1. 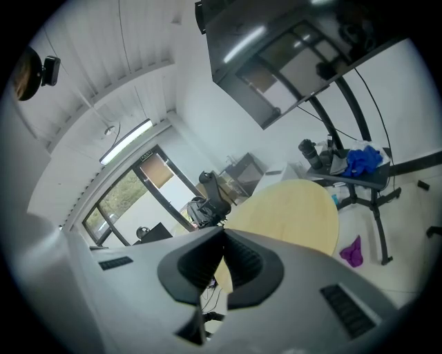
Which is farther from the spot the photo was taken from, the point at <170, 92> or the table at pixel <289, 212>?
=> point at <170, 92>
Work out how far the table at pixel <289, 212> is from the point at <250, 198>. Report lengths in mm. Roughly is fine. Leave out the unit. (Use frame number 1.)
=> 307
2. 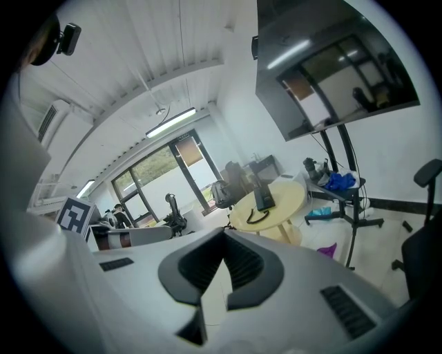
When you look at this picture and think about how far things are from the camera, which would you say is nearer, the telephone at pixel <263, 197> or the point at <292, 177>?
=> telephone at pixel <263, 197>
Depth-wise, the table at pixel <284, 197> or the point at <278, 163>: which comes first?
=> table at pixel <284, 197>
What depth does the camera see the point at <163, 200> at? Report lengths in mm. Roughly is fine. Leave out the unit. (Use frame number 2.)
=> 2811
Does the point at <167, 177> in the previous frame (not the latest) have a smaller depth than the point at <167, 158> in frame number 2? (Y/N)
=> Y
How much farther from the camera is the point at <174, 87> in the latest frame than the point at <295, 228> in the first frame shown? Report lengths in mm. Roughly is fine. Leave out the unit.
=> 1210
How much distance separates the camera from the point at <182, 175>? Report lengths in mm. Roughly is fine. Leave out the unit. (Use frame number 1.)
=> 2530
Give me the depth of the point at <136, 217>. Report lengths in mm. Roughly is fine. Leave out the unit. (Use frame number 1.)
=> 2037
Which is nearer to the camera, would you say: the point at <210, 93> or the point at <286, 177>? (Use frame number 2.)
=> point at <286, 177>
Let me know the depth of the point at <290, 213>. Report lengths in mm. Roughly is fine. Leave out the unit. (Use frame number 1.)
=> 329
